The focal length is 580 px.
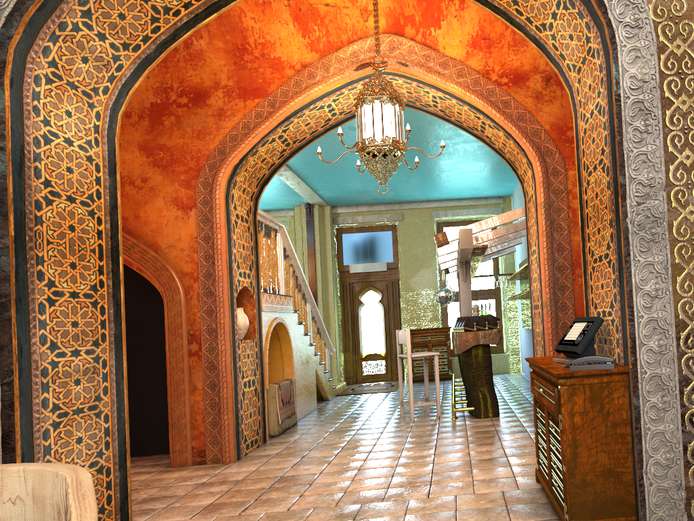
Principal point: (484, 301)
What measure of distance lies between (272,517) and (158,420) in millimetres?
3710

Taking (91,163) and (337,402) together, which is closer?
(91,163)

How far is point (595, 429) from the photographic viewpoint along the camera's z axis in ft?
11.7

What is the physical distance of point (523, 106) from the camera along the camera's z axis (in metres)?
6.77

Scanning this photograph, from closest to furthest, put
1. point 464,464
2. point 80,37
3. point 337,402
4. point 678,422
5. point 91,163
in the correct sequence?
1. point 678,422
2. point 80,37
3. point 91,163
4. point 464,464
5. point 337,402

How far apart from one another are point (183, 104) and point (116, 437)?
403 centimetres

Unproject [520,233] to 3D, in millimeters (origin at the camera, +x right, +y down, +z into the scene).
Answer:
(591, -1227, 10395)

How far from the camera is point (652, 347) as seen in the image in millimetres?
3412

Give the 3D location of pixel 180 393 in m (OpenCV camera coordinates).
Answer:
(-3.38, 1.01, 6.41)

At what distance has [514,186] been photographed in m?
13.5

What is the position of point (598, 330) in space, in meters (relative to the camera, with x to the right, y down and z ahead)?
(0.83, 0.21, 4.23)

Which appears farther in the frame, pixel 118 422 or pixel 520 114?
pixel 520 114

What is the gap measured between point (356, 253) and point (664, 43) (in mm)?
11742

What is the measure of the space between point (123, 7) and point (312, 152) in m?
5.98

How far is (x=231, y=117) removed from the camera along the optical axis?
21.6 ft

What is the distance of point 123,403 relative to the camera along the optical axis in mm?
4371

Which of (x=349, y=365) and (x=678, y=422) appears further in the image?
(x=349, y=365)

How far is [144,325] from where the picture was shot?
723 centimetres

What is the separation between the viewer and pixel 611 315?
12.7 feet

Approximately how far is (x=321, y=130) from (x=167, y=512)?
4.90 meters

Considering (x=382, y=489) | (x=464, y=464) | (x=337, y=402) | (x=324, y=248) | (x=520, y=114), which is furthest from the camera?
(x=324, y=248)

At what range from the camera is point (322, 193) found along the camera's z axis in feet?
41.9

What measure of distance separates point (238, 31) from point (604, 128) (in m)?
4.75
